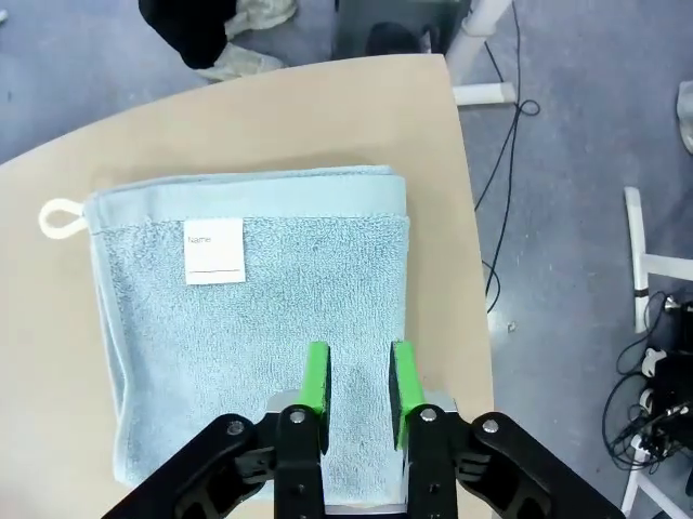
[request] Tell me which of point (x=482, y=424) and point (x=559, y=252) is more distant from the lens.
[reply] point (x=559, y=252)
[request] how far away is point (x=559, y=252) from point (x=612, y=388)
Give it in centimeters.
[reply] 56.1
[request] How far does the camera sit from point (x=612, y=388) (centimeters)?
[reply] 112.6
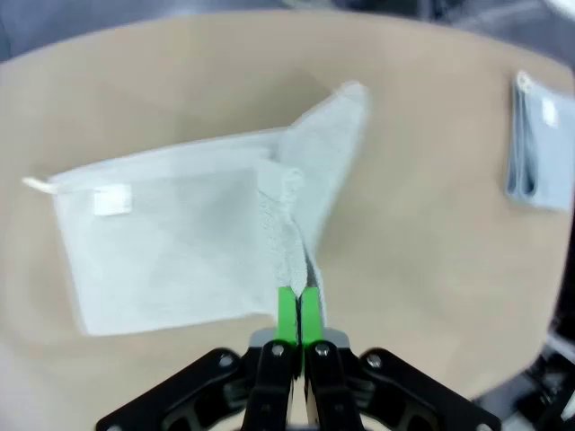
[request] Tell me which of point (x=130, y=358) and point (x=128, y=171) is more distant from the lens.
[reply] point (x=130, y=358)
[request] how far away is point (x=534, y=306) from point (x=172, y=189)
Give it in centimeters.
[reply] 59.3
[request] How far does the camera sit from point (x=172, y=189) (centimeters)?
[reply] 27.9
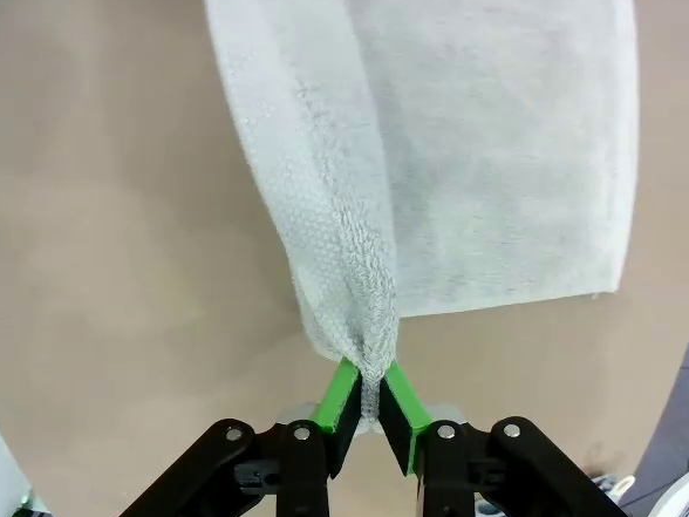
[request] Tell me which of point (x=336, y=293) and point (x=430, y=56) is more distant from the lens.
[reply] point (x=430, y=56)
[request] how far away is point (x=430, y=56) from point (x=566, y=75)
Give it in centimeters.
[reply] 8.3
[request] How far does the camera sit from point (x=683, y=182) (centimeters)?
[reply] 23.5
